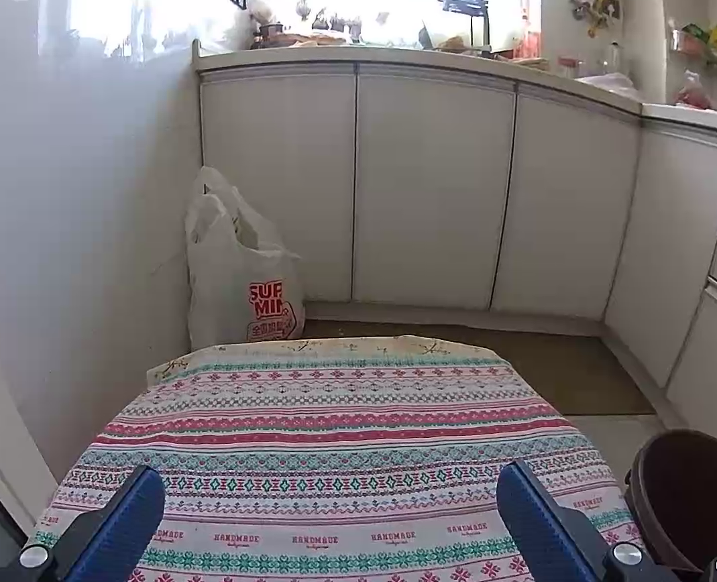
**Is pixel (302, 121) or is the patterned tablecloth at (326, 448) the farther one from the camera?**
Pixel (302, 121)

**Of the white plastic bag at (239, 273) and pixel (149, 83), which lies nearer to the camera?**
Pixel (149, 83)

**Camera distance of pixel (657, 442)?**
Approximately 393 mm

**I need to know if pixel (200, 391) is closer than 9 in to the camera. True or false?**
False

